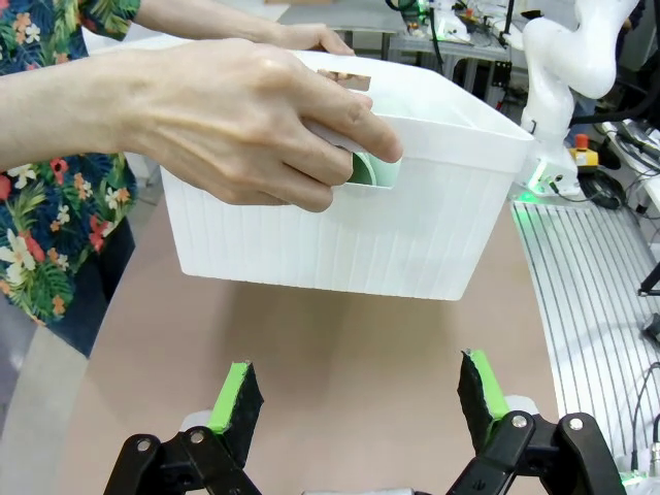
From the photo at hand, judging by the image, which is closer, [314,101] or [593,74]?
[314,101]

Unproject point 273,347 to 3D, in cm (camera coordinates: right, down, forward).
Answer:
(-7.8, 9.5, 43.9)

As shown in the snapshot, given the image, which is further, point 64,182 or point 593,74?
point 593,74

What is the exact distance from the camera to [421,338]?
447mm

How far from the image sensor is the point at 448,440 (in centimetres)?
36.8

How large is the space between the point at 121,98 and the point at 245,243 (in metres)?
0.16

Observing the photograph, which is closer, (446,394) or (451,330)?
(446,394)

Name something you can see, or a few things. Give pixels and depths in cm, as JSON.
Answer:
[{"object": "basket", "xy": [414, 222], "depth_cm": 27.2}]

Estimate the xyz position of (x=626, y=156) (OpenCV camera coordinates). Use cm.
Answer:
(82.0, -31.9, 80.2)

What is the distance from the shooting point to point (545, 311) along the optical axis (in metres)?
0.63

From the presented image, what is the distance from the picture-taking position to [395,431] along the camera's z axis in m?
0.38

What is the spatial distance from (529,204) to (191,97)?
84.6 centimetres

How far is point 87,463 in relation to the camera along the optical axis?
0.33m

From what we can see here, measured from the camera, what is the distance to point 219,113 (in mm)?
146

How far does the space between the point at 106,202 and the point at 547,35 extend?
0.91 meters

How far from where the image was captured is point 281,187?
0.564 ft

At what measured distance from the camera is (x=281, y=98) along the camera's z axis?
0.482 ft

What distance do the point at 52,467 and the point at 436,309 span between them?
1.58 meters
